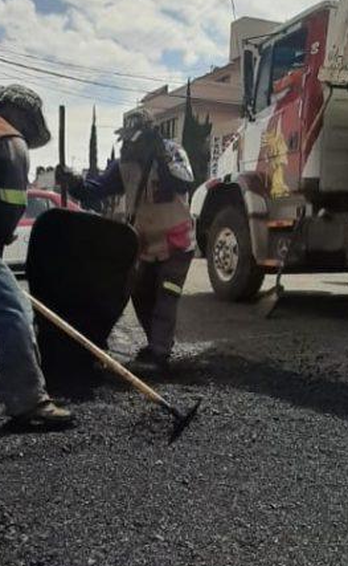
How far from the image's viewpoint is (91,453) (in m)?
2.61

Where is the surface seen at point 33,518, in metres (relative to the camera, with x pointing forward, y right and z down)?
(1.99, -0.45, 0.76)

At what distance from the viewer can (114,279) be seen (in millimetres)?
4045

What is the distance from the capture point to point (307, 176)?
602 cm

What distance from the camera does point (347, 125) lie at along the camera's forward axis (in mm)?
5979

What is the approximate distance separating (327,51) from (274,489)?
4.44 meters

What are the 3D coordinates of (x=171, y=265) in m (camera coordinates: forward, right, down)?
(4.44, -0.03, -0.11)

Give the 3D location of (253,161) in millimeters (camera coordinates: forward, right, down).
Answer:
(7043, 814, -1251)

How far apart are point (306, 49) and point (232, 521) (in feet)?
17.8

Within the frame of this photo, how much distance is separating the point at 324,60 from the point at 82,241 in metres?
3.03

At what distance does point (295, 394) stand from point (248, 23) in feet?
143

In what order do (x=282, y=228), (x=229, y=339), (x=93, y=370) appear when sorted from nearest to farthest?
(x=93, y=370) < (x=229, y=339) < (x=282, y=228)

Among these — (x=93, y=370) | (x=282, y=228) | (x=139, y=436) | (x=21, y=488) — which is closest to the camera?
(x=21, y=488)

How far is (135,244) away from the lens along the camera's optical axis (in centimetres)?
405

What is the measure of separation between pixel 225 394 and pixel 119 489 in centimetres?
146

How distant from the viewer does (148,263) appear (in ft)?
15.1

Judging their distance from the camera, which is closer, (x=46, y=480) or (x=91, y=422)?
(x=46, y=480)

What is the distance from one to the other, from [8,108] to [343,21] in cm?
342

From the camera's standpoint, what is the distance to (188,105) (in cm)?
3749

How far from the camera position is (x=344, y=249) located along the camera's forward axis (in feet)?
20.7

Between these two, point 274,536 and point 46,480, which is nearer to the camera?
point 274,536

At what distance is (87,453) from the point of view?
261 centimetres

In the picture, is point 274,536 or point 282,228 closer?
point 274,536
